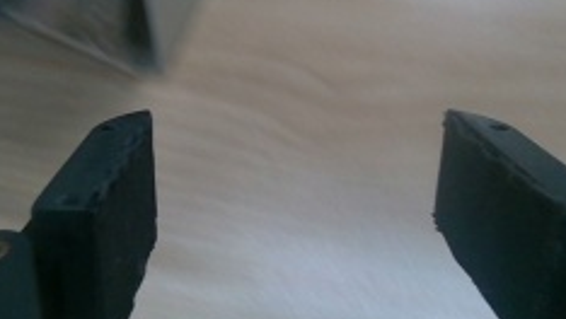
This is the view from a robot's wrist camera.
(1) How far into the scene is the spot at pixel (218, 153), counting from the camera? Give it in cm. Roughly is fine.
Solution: 19 centimetres
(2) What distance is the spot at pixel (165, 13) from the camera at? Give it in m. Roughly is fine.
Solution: 0.20 metres
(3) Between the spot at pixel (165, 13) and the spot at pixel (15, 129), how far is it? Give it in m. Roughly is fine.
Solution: 0.07 metres
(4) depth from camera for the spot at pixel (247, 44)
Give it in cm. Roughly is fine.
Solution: 22 centimetres
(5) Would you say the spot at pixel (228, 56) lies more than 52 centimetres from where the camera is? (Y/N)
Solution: N
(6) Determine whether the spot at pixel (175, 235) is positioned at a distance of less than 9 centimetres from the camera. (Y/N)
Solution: N
